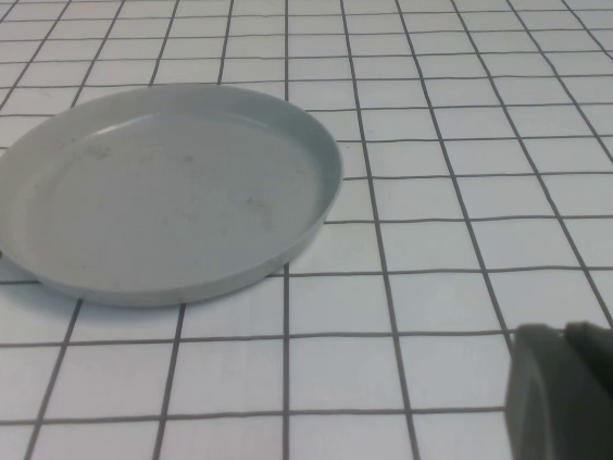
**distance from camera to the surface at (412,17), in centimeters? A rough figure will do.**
58 cm

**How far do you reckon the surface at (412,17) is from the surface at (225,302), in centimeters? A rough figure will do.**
36 cm

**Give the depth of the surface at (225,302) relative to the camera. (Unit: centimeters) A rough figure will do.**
32 cm

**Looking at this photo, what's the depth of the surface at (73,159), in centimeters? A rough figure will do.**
41 cm

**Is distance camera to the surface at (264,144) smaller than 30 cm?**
No

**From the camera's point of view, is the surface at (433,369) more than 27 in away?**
No

